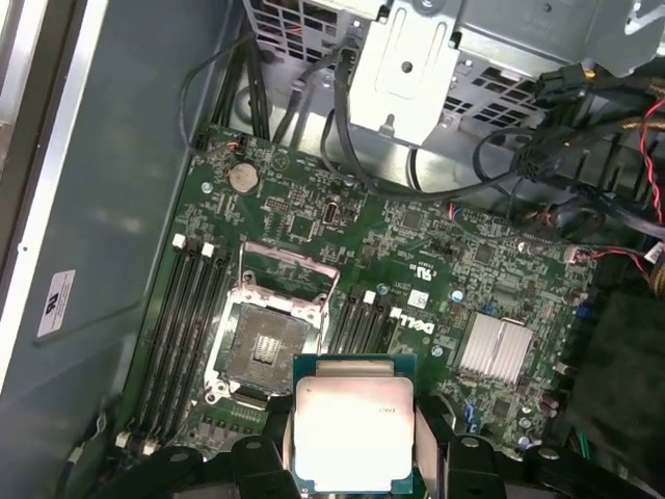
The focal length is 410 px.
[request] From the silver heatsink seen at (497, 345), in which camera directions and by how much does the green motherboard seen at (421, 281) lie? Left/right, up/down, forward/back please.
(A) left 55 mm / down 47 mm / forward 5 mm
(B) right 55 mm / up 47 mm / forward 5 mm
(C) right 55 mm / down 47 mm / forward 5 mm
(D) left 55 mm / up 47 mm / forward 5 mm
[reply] D
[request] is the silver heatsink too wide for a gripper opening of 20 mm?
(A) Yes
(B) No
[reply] A
